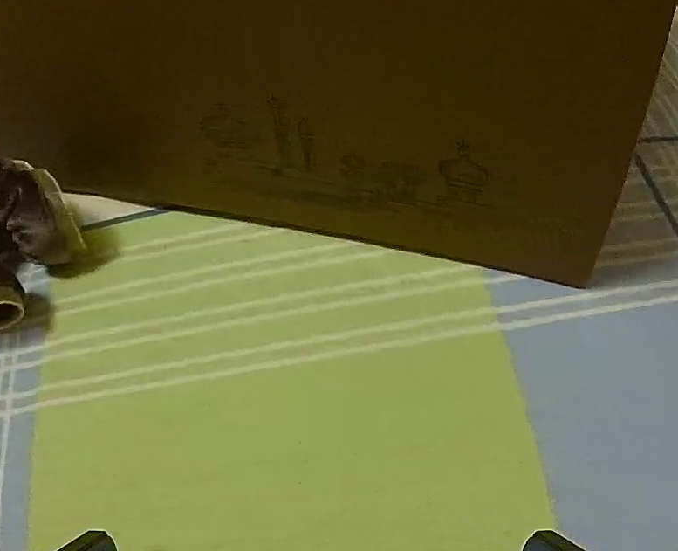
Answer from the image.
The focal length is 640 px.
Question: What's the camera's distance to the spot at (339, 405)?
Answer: It's about 18.3 centimetres away.

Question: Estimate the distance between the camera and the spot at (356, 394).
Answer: About 18.4 centimetres from the camera.

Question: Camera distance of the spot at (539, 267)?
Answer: Approximately 19.7 centimetres.

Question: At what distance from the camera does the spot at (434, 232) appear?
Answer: About 20.1 centimetres from the camera.

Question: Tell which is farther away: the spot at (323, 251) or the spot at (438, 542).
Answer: That would be the spot at (323, 251).

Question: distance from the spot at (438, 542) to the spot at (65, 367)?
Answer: 13.0 centimetres

